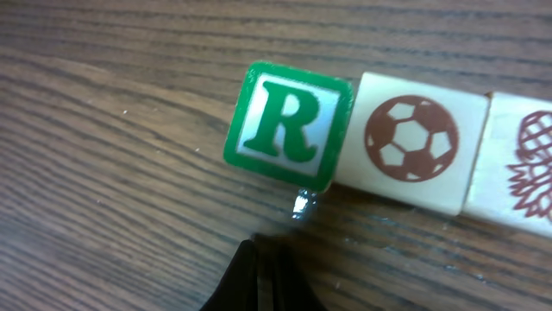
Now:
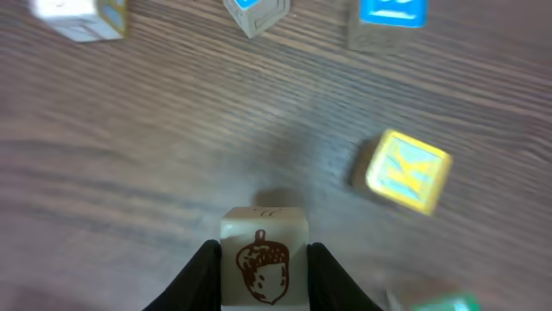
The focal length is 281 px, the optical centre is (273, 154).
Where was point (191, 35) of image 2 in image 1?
out of view
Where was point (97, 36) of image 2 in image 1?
out of view
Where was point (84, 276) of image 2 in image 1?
[385, 18]
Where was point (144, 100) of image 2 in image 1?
out of view
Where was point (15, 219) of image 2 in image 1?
out of view
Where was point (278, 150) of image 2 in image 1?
out of view
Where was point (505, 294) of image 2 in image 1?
out of view
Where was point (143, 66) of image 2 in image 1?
out of view
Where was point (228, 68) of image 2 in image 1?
out of view
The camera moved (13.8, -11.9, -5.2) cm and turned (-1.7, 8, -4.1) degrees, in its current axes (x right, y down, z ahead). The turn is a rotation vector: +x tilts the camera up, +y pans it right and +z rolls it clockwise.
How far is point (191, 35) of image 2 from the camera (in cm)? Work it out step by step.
Same point in image 1: out of view, so can't triangulate
Depth ≈ 16.6 cm
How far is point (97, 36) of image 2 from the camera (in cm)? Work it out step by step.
Same point in image 1: out of view, so can't triangulate
Depth ≈ 16.1 cm
